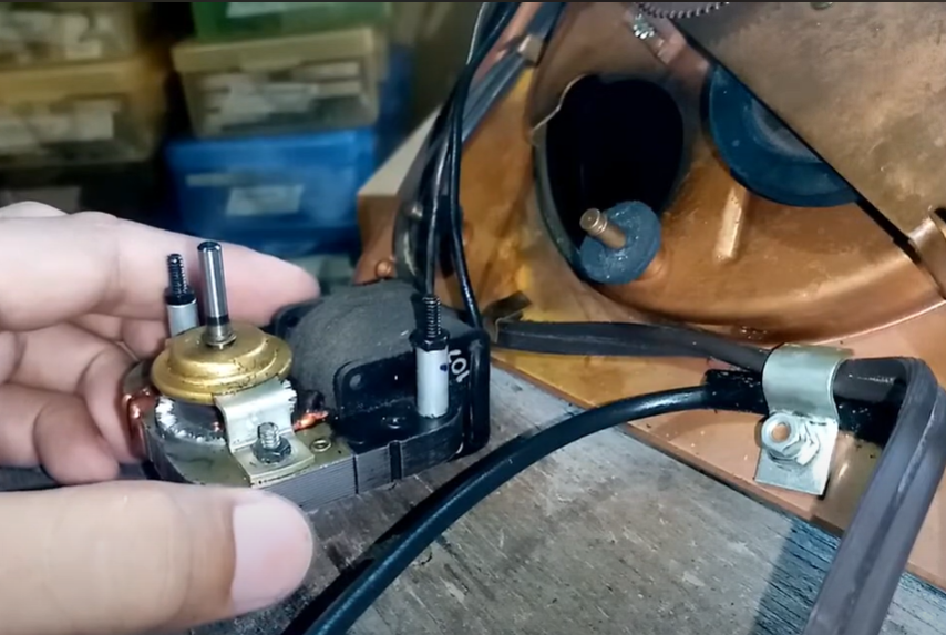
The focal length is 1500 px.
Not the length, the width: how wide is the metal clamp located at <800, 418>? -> 1.4 centimetres
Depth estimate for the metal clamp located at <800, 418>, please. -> 30.8 centimetres
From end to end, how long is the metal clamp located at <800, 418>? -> 3.0 centimetres
